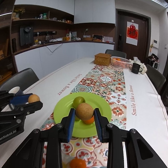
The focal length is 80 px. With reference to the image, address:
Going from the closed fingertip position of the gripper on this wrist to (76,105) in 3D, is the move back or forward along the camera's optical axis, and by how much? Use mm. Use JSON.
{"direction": "forward", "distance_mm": 161}

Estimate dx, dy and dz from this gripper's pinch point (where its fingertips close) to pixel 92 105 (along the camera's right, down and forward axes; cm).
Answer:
(3.6, 4.6, 20.0)

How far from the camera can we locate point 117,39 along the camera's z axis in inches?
69.81

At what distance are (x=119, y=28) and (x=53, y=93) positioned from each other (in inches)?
90.63

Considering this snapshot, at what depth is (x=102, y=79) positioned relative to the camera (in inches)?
21.36

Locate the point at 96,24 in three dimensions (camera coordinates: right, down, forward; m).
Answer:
(0.316, -1.531, 1.617)

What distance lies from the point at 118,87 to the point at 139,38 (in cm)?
213.5

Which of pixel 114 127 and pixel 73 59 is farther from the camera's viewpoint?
pixel 73 59

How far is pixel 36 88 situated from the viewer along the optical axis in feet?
1.460

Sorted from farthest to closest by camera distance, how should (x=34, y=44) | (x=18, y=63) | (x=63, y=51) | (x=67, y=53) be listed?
(x=67, y=53), (x=63, y=51), (x=34, y=44), (x=18, y=63)

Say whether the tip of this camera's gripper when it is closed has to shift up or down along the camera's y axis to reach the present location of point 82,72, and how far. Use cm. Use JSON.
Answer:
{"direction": "up", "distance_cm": 13.5}

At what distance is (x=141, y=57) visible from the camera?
1754mm

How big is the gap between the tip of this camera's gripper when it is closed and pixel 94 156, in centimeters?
16.3

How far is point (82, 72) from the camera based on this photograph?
25.54 inches

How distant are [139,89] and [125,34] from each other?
197.9 centimetres

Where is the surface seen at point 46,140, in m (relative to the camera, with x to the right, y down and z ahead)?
(-0.037, 0.056, 0.058)

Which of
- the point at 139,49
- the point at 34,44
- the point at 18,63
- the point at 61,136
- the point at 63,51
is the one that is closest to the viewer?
the point at 61,136

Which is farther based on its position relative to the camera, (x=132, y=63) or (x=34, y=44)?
(x=34, y=44)

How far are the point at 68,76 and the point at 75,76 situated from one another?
55mm

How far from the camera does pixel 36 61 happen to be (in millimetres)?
940

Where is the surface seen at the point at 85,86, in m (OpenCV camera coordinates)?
(0.011, 0.015, 0.461)

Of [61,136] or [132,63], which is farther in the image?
[132,63]

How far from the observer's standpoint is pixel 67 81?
0.522 metres

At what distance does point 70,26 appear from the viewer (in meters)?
1.831

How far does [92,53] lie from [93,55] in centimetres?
6.0

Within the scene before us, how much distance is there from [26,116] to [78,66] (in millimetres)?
638

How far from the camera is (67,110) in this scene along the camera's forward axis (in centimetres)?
30.0
